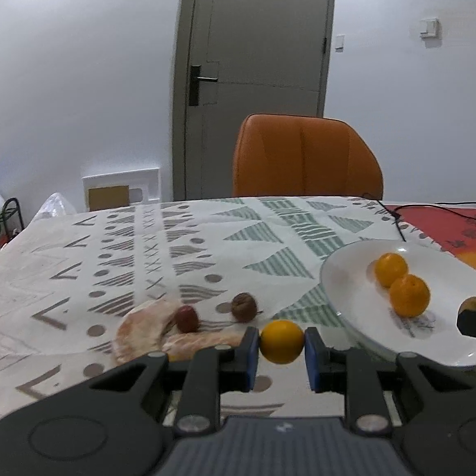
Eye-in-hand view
In a mirror-image copy of the picture, is the brown fruit seen at (244, 305) farther right than the orange seen at (408, 292)?
Answer: Yes
If the plate seen at (355, 296) had to be moved to sit on the centre marker, should it go left or right?
Answer: Left
If the orange seen at (408, 292) swapped spots with whatever lies at the centre of the frame, would the centre item head left or right?
Answer: Right
If the camera swivels sideways, in which direction, left or right, is the plate seen at (355, 296) lost before it is ever centred?
Answer: Left
